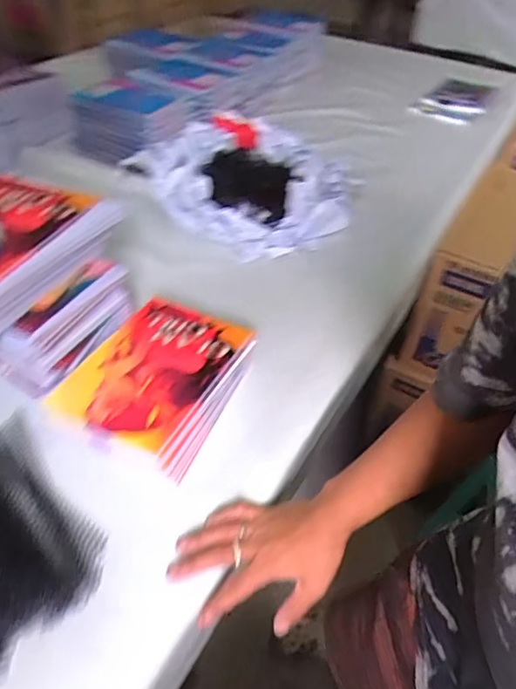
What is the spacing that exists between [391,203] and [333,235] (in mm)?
311

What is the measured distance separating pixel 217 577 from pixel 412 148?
103.4 cm

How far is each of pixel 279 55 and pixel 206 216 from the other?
71.9 cm

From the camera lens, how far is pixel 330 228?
2.755 feet

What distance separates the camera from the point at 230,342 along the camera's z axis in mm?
576

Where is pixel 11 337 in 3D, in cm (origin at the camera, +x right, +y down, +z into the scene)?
(-24.2, -0.6, 49.7)

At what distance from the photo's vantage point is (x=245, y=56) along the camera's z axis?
1231mm

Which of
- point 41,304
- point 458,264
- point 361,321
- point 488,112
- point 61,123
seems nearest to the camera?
point 41,304

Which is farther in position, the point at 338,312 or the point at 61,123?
the point at 61,123

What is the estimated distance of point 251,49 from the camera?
124.4cm

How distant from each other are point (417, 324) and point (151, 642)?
2.594 feet

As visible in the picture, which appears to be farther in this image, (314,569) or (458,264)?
(458,264)

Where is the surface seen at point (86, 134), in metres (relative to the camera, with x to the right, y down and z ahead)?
(-0.343, -0.420, 1.010)

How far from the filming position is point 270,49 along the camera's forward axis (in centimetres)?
126.0

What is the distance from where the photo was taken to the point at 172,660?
16.28 inches

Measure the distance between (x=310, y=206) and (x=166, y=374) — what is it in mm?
396

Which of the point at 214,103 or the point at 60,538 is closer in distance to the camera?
the point at 60,538

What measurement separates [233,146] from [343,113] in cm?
55.0

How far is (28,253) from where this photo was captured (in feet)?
1.651

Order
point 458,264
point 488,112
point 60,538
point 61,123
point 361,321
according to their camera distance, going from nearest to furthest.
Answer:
point 60,538 < point 361,321 < point 458,264 < point 61,123 < point 488,112

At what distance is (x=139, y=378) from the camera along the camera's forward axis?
535mm

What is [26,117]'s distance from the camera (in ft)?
3.344

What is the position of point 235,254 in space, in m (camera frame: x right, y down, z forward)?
(-0.034, -0.139, 0.775)
